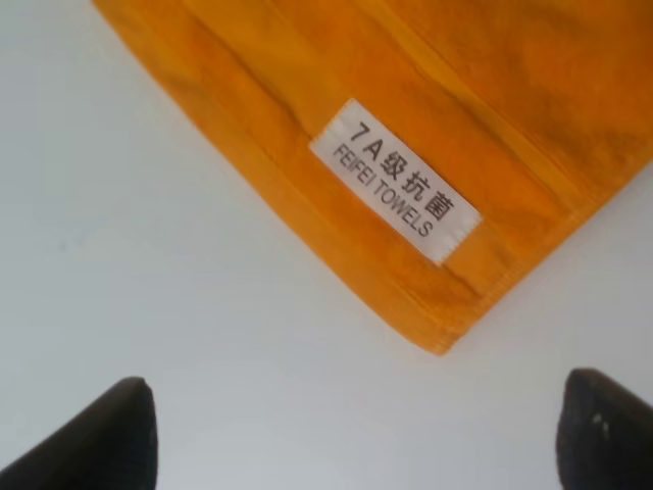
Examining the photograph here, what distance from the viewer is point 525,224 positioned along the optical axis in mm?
271

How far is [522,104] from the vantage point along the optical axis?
268 mm

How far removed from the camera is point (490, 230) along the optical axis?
0.27m

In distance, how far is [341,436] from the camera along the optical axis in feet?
0.89

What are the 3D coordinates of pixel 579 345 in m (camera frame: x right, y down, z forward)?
(0.103, 0.042, 0.255)

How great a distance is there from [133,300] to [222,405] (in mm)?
66

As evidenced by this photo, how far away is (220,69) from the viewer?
11.61 inches

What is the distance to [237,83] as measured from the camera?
0.962ft

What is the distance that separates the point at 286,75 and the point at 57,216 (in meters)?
0.13

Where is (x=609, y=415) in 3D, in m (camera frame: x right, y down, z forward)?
(0.043, 0.026, 0.094)

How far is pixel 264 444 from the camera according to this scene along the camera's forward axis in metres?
0.28

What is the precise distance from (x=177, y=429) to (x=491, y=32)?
22.7 cm

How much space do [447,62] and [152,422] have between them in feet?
0.71

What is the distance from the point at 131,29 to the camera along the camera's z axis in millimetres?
304

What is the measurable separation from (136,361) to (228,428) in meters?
0.05

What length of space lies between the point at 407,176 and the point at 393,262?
3.9 centimetres

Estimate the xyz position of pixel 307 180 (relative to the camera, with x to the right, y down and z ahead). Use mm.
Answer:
(-8, -29, 287)

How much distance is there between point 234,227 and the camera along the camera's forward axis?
290mm
